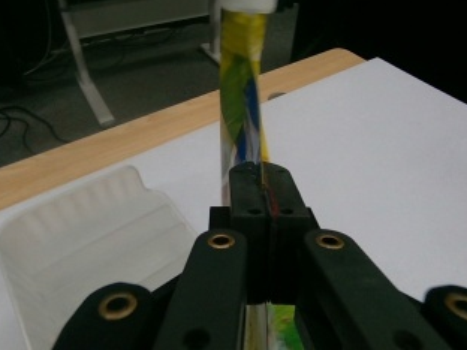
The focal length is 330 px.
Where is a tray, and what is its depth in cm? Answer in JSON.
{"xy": [93, 238], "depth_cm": 30.7}
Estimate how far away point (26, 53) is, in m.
1.61
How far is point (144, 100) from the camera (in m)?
1.57
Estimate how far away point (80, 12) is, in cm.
146.3
